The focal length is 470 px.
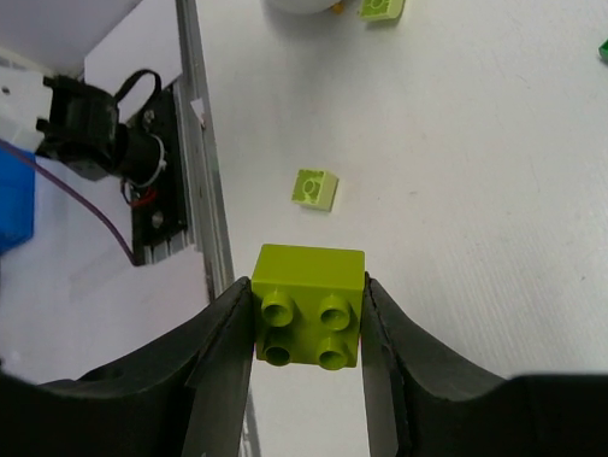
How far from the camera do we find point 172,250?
1.811ft

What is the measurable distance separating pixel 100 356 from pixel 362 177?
0.406 metres

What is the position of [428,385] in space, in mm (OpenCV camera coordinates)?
(18, 23, 67)

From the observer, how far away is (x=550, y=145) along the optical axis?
1.050 feet

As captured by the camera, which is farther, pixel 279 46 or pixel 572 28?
pixel 279 46

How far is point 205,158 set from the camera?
22.37 inches

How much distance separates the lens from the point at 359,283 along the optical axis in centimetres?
13.0

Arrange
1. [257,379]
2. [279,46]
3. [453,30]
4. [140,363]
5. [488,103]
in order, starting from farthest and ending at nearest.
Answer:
1. [279,46]
2. [257,379]
3. [453,30]
4. [488,103]
5. [140,363]

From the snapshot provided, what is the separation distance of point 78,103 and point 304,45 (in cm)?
23.5

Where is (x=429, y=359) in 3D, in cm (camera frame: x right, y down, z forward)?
(2.2, 2.3, 8.3)

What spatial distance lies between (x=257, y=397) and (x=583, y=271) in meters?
0.290

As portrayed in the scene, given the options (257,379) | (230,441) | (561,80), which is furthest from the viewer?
(257,379)

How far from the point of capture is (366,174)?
0.411 metres

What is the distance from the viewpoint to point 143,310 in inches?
21.88

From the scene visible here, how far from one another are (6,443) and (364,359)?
92 mm

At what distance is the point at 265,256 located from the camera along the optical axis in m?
0.142

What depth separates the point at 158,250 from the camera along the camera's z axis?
0.567 meters

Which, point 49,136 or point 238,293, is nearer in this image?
point 238,293

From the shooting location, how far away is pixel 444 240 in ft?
1.156

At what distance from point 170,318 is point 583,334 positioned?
1.314 ft

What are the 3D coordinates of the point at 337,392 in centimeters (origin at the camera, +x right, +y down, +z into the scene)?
(2.8, 13.3, 37.9)

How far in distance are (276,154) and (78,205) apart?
0.390 metres

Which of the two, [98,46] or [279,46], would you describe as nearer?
[279,46]
